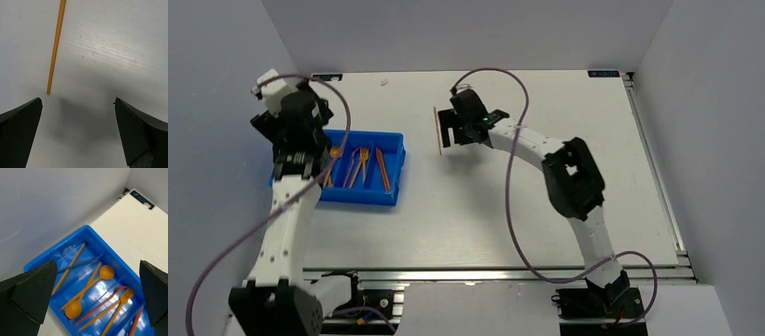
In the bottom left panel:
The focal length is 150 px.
Operator: How far are the tips of the gripper jaws from the blue bin seen at [86, 228]? Answer in mm. Answer in JSON.
Robot: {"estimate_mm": 268}
